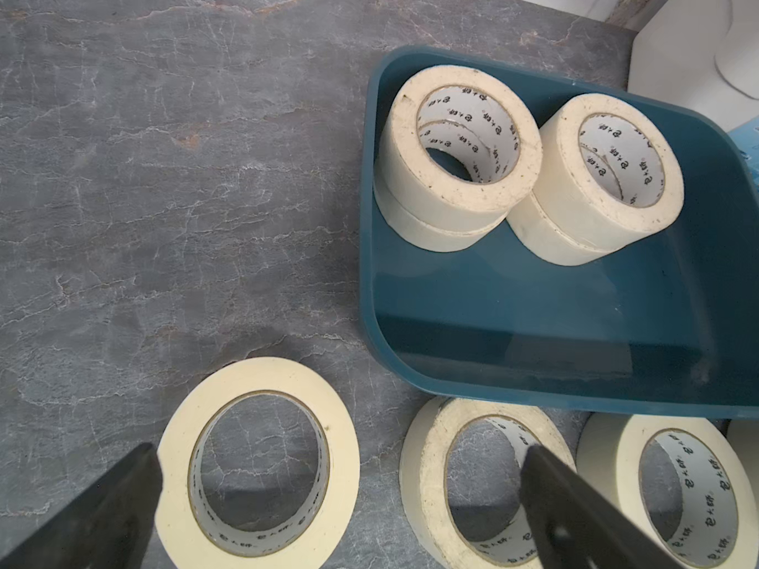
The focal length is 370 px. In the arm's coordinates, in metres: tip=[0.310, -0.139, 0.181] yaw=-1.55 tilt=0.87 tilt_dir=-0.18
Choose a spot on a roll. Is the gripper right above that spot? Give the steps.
Roll: at (222, 557)
Spot straight below the gripper: (279, 431)
Error right in the picture ≈ -0.030 m
Error up in the picture ≈ -0.055 m
Picture right, in the arm's axes = (cos(yaw), sin(yaw)) = (cos(-1.55), sin(-1.55)) = (0.021, -1.000)
Picture up, in the arm's axes = (-sin(yaw), cos(yaw)) = (1.000, 0.021)
Move = error right × picture right + error up × picture up = -0.030 × (0.021, -1.000) + (-0.055) × (1.000, 0.021) = (-0.056, 0.029) m
New position = tip + move = (0.310, -0.139) + (-0.056, 0.029) = (0.254, -0.110) m
Distance to move = √((-0.056)² + 0.029²) = 0.063 m
Lined up (within 0.02 m)? 0.063 ≥ 0.02, so no
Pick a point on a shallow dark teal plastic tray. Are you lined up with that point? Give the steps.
Shallow dark teal plastic tray: at (661, 329)
Spot straight below the gripper: (279, 431)
Error right in the picture ≈ 0.336 m
Error up in the picture ≈ 0.074 m
Picture right, in the arm's axes = (cos(yaw), sin(yaw)) = (cos(-1.55), sin(-1.55)) = (0.021, -1.000)
Picture up, in the arm's axes = (-sin(yaw), cos(yaw)) = (1.000, 0.021)
Move = error right × picture right + error up × picture up = 0.336 × (0.021, -1.000) + 0.074 × (1.000, 0.021) = (0.081, -0.334) m
New position = tip + move = (0.310, -0.139) + (0.081, -0.334) = (0.391, -0.473) m
Distance to move = √(0.081² + (-0.334)²) = 0.344 m
Lined up (within 0.02 m)? 0.344 ≥ 0.02, so no
